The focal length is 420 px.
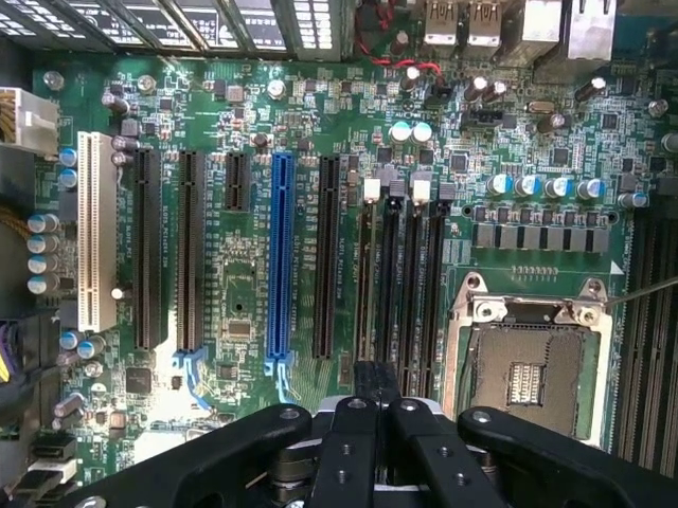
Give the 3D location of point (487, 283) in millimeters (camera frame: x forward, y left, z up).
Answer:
(190, -68, -11)

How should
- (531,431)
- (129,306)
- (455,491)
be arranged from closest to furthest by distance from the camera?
1. (455,491)
2. (531,431)
3. (129,306)

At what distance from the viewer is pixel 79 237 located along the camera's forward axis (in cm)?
17.4

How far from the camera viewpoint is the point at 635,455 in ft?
0.64

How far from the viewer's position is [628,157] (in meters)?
0.18

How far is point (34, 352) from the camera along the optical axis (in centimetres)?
17.5

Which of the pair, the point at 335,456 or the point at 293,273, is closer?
the point at 335,456

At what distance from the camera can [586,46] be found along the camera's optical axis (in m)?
0.15

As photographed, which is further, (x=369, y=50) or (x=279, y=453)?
(x=369, y=50)

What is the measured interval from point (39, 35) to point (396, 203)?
16.1 cm

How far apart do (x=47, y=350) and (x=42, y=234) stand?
0.170 feet

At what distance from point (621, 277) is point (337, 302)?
0.13 metres

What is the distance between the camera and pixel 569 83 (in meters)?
0.18

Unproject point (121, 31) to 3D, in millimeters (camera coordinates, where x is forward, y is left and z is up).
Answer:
(181, 95, 100)

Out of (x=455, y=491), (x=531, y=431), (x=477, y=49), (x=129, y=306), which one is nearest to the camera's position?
(x=455, y=491)

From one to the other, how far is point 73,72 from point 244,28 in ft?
0.28

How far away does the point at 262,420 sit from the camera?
0.10m

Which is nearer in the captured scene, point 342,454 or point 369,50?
point 342,454

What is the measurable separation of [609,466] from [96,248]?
0.611ft

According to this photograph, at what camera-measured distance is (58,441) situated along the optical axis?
0.19 meters

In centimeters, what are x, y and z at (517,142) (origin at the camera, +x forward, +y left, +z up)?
(18.5, -8.0, 5.2)

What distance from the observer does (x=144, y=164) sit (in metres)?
0.18

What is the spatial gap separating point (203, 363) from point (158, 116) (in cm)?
11.4
